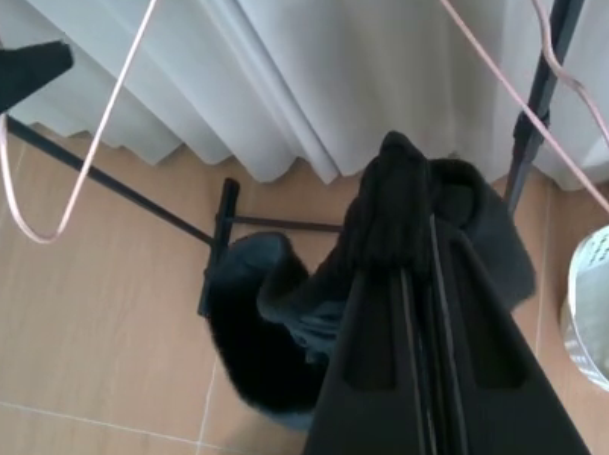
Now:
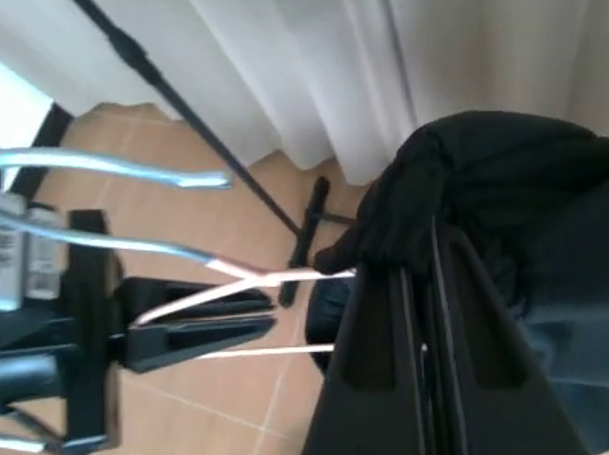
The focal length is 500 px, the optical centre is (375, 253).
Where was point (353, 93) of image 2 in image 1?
[236, 93]
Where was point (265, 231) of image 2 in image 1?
[179, 240]
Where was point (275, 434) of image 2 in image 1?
[212, 446]
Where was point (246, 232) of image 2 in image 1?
[160, 243]
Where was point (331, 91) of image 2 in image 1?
[212, 95]
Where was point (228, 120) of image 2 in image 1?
[121, 130]
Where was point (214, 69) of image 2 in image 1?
[89, 80]
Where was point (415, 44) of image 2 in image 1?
[278, 43]
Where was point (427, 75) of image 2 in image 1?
[301, 72]
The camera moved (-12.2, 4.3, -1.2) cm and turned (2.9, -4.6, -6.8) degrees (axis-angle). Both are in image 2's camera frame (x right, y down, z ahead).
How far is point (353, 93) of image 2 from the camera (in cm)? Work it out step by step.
Match in image 1: (236, 93)
Lens distortion: small
With the camera's turn undone = (236, 93) rotated by (-2.9, 4.6, 6.8) degrees = (298, 110)
Disparity in x = 298 − 353 = -55 px
Pixels from centre = 298 − 375 = -77 px
Depth = (focal length × move right − pixels from centre × move ahead) ÷ disparity = (500 × (-12.2) − (-77) × (-1.2)) ÷ (-55) = (-6100 − 92.4) ÷ (-55) = -6192.4 ÷ (-55) = 112.6 cm
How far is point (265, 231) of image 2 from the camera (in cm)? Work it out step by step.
Match in image 1: (179, 240)
Lens distortion: small
With the camera's turn undone = (179, 240) rotated by (-2.9, 4.6, 6.8) degrees = (225, 245)
Disparity in x = 225 − 265 = -40 px
Pixels from centre = 225 − 375 = -150 px
Depth = (focal length × move right − pixels from centre × move ahead) ÷ disparity = (500 × (-12.2) − (-150) × (-1.2)) ÷ (-40) = (-6100 − 180) ÷ (-40) = -6280 ÷ (-40) = 157.0 cm
